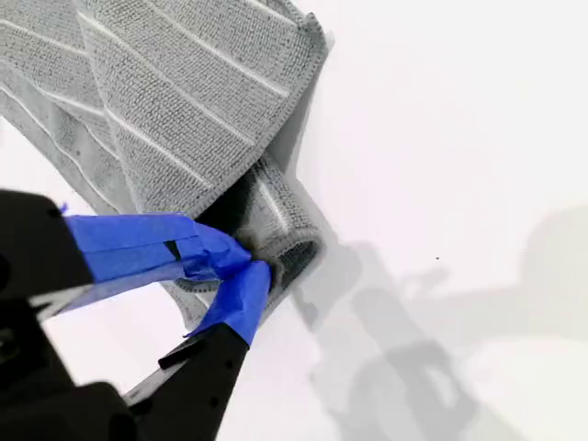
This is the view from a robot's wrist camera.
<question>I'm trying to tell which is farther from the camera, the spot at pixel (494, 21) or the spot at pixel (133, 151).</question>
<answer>spot at pixel (133, 151)</answer>
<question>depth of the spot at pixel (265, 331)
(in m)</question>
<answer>0.198</answer>
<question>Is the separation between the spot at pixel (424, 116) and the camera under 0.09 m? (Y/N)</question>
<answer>N</answer>
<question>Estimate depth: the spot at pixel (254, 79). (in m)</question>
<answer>0.162</answer>
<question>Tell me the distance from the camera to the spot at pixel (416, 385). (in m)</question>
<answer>0.167</answer>
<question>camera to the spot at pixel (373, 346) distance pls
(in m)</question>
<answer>0.172</answer>
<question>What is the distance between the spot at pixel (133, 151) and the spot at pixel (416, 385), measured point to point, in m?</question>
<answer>0.146</answer>
